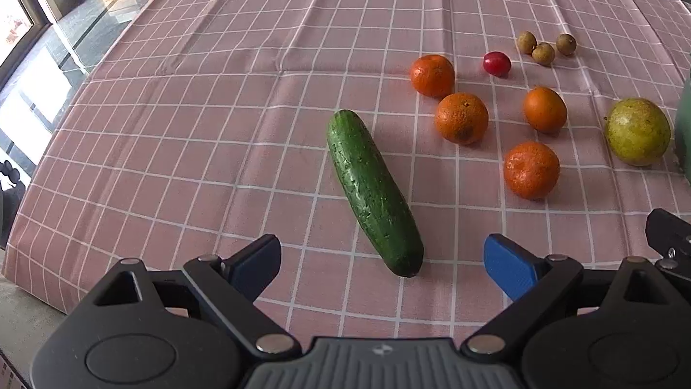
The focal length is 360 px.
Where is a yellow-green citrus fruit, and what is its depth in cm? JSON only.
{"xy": [636, 131], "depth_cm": 26.3}
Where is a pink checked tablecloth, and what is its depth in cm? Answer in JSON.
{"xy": [210, 82], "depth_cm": 39.3}
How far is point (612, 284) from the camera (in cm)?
7.4
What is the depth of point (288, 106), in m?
0.360
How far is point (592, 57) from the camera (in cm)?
39.2
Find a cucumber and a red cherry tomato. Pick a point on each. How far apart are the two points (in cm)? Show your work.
Cucumber: pixel (374, 191), depth ≈ 26.0 cm
Red cherry tomato: pixel (497, 64), depth ≈ 36.0 cm
Offset in the image plane ≈ 17.6 cm
Depth offset = 36.0 − 26.0 = 10.0 cm
Straight-line distance = √(offset in the image plane² + depth offset²) = √(17.6² + 10.0²) = 20.2 cm
